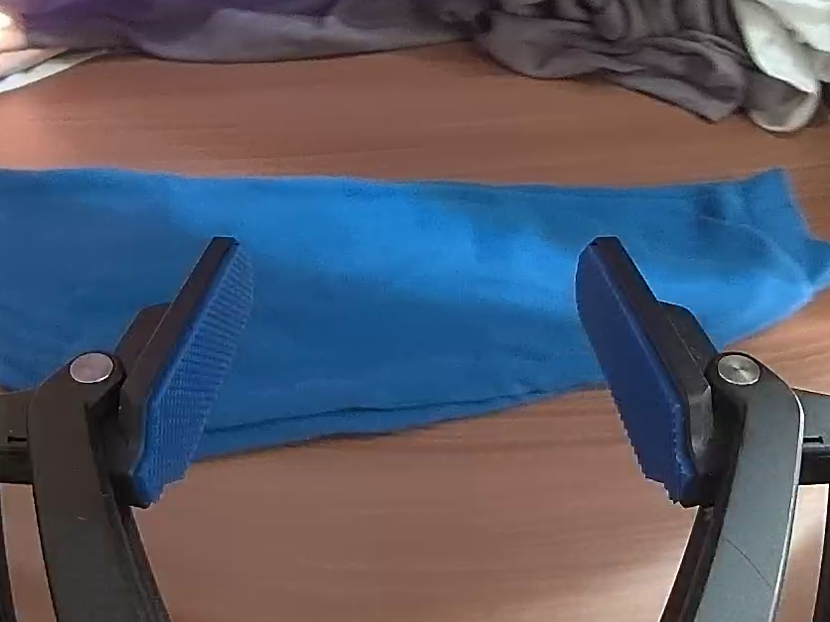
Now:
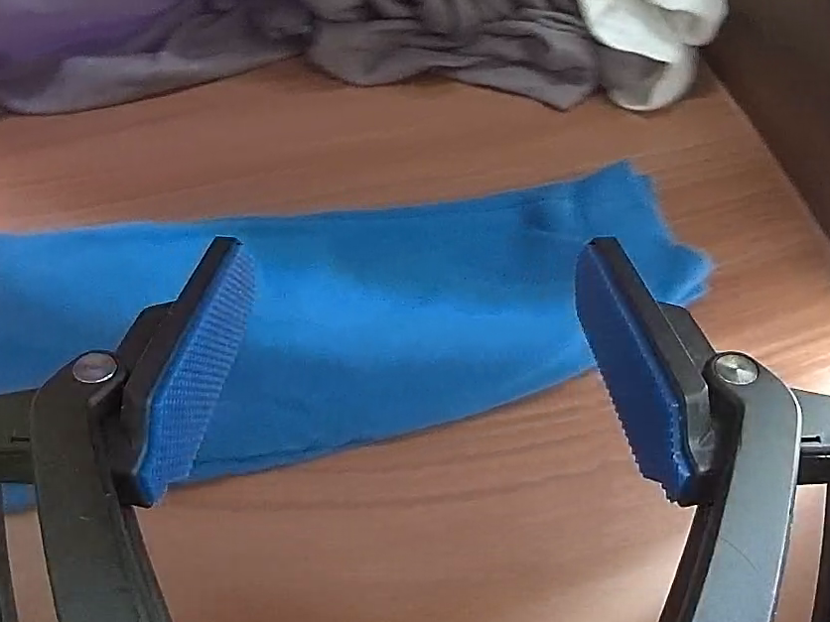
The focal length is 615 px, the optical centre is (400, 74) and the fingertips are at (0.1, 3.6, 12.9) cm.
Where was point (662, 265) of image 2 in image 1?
[807, 255]
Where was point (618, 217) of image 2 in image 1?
[774, 213]
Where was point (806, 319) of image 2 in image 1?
out of view
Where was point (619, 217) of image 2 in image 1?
[775, 213]
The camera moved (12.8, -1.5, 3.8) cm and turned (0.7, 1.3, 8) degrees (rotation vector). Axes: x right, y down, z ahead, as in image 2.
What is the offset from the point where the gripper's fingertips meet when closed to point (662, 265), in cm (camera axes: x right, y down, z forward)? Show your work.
In image 1: (807, 255)
Lens distortion: too large to triangulate
Estimated depth ≈ 26.4 cm
Right of the camera ≈ 12.5 cm
Down from the camera ≈ 9.1 cm
Offset = (right, down, depth) - fingertips = (12.5, 9.1, 26.4) - (0.1, 3.6, 12.9) = (12.4, 5.5, 13.5) cm
Is that point where the fingertips would close? no
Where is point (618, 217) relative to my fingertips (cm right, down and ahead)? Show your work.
In image 1: (774, 213)
Lens distortion: too large to triangulate
Estimated depth ≈ 29.4 cm
Right of the camera ≈ 11.1 cm
Down from the camera ≈ 7.3 cm
Offset = (right, down, depth) - fingertips = (11.1, 7.3, 29.4) - (0.1, 3.6, 12.9) = (11.0, 3.7, 16.5) cm
Is that point where the fingertips would close? no
